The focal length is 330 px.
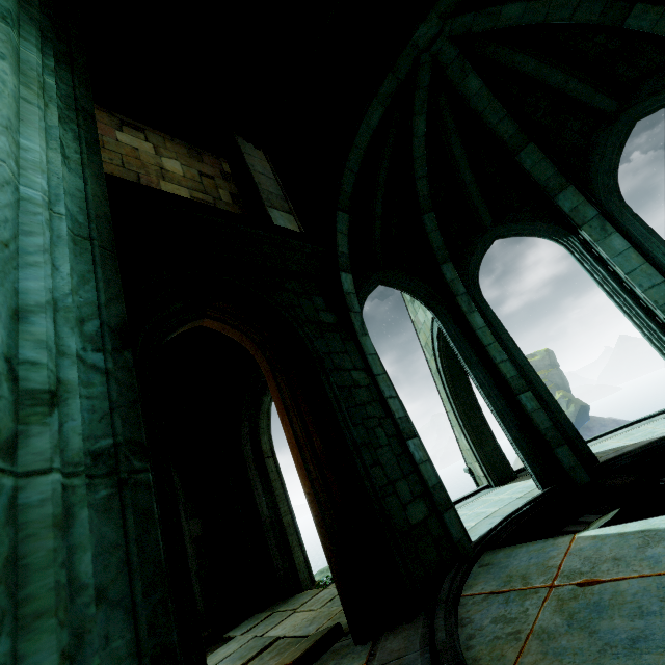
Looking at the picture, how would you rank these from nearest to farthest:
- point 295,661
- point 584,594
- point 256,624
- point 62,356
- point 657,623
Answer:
point 62,356
point 657,623
point 584,594
point 295,661
point 256,624

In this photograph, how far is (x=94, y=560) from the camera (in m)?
0.53

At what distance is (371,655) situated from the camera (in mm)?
3584

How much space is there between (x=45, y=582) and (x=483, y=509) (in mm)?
8971

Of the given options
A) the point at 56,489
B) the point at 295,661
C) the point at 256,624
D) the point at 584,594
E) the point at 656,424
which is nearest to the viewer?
the point at 56,489

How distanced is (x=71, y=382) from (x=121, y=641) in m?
0.42

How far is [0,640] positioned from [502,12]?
871cm

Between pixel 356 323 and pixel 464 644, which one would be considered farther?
pixel 356 323

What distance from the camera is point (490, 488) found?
9625mm

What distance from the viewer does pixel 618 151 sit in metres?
7.10

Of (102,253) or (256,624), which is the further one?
(256,624)

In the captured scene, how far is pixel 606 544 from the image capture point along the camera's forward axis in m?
3.82

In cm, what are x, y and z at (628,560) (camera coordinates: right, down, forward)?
(297, 229, 334)

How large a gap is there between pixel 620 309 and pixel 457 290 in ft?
11.2

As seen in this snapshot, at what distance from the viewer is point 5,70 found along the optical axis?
80cm

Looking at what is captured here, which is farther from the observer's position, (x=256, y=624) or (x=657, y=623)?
(x=256, y=624)

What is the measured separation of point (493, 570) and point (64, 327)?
18.5ft

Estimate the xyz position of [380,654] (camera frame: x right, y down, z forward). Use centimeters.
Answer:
(51, 341, 352)

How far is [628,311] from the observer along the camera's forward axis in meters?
7.22

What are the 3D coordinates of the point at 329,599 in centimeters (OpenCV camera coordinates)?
(-5, 484, 604)

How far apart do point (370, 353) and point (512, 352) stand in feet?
12.4

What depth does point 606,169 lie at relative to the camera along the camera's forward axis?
7266 millimetres

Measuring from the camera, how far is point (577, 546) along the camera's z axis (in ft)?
13.5
